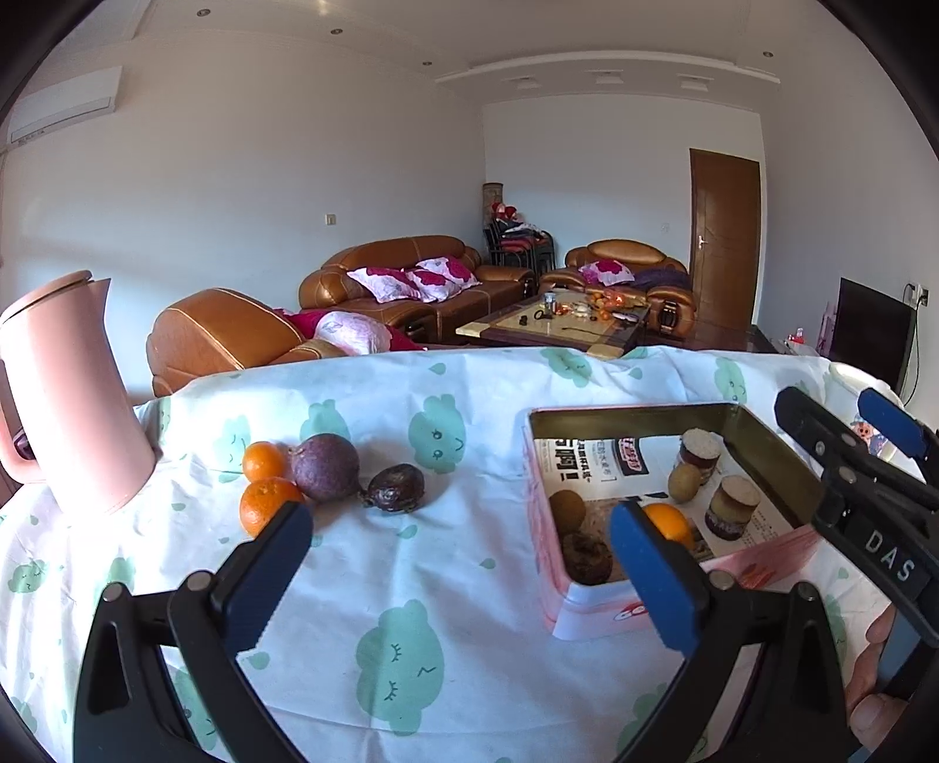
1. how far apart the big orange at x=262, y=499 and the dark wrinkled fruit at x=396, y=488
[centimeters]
8.6 cm.
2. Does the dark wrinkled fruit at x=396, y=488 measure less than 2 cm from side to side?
No.
